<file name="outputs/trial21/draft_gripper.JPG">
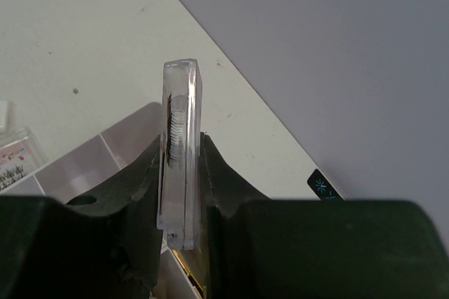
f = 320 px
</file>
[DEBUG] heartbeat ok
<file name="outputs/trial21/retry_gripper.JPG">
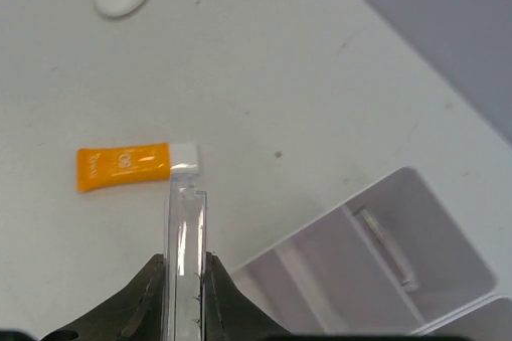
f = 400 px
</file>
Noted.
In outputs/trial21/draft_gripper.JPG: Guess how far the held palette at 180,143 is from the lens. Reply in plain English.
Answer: The held palette at 180,143 sits about 116 millimeters away.
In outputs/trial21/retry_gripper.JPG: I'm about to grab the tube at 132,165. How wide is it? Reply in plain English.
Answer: My estimate is 34 millimeters.
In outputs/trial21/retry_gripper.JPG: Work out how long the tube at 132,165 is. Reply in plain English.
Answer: It's 115 millimeters long.
